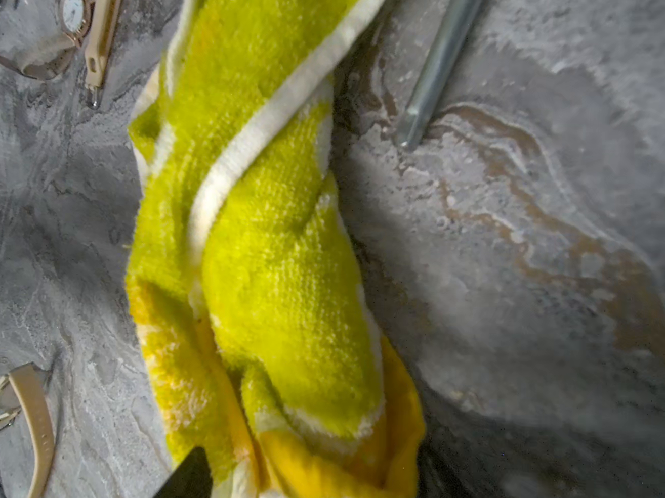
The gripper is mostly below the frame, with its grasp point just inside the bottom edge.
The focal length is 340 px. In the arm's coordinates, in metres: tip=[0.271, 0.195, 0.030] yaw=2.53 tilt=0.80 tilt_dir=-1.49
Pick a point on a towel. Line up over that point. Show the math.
Towel: pixel (278, 375)
Spot straight below the gripper: (314, 468)
Error right in the picture ≈ -0.004 m
Error up in the picture ≈ 0.025 m
Picture right, in the arm's axes = (cos(yaw), sin(yaw)) = (cos(2.53), sin(2.53)) = (-0.819, 0.574)
Picture up, in the arm's axes = (-sin(yaw), cos(yaw)) = (-0.574, -0.819)
Move = error right * picture right + error up * picture up = -0.004 * (-0.819, 0.574) + 0.025 * (-0.574, -0.819) = (-0.011, -0.023) m
Target = tip + move = (0.271, 0.195) + (-0.011, -0.023) = (0.260, 0.172) m
Length of the move = sqrt((-0.011)^2 + (-0.023)^2) = 0.025 m
Already lined up (within 0.02 m)? 0.025 >= 0.02, so no
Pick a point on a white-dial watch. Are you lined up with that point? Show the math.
White-dial watch: pixel (75, 17)
Spot straight below the gripper: (314, 468)
Error right in the picture ≈ -0.225 m
Error up in the picture ≈ 0.249 m
Picture right, in the arm's axes = (cos(yaw), sin(yaw)) = (cos(2.53), sin(2.53)) = (-0.819, 0.574)
Picture up, in the arm's axes = (-sin(yaw), cos(yaw)) = (-0.574, -0.819)
Move = error right * picture right + error up * picture up = -0.225 * (-0.819, 0.574) + 0.249 * (-0.574, -0.819) = (0.041, -0.333) m
Target = tip + move = (0.271, 0.195) + (0.041, -0.333) = (0.312, -0.138) m
Length of the move = sqrt(0.041^2 + (-0.333)^2) = 0.336 m
Lined up (within 0.02 m)? 0.336 >= 0.02, so no
